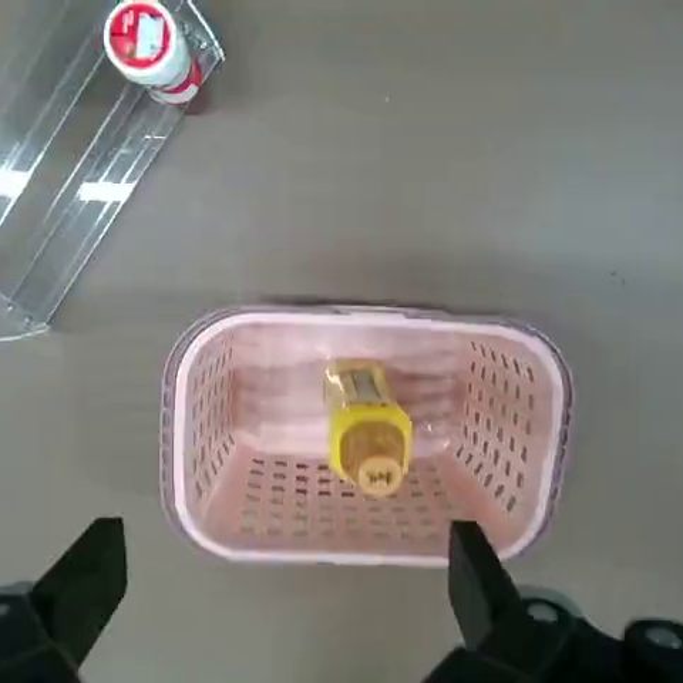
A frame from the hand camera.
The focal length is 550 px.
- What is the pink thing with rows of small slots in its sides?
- It is a plastic basket.
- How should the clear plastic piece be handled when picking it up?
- Gently, by its edges.
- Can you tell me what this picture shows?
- Seen from above, a pink basket holding a yellow bottle sits on a grey surface, with a clear plastic tray and a white and red container at the upper left and black gripper fingers at the bottom.
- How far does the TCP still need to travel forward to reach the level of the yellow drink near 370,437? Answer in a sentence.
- In the gripper's forward direction, the gap from the tips to the yellow drink near 370,437 measures 230 millimeters.
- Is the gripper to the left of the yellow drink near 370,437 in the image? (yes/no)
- Yes.
